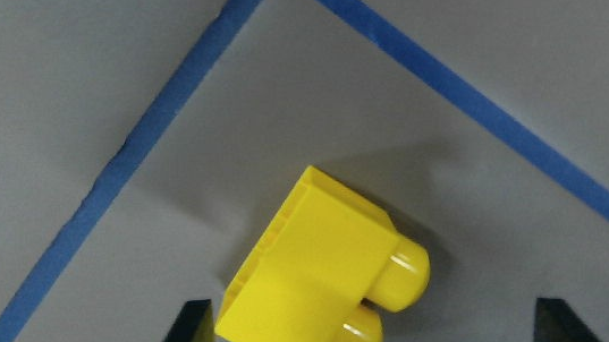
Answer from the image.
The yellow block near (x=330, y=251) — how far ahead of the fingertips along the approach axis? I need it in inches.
0.8 in along the approach axis.
